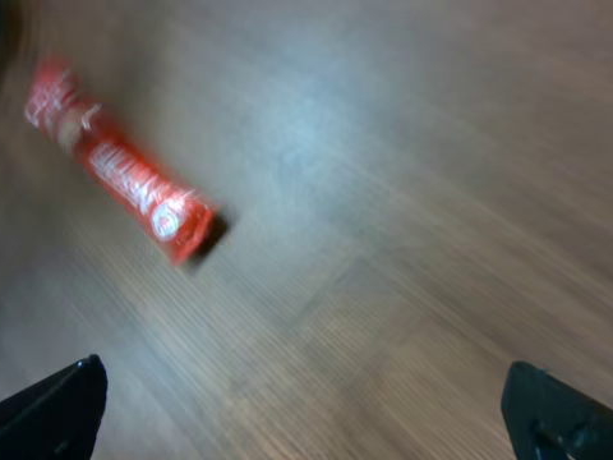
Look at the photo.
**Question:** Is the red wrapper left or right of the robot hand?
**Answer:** Left

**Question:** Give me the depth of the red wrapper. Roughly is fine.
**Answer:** About 20 centimeters

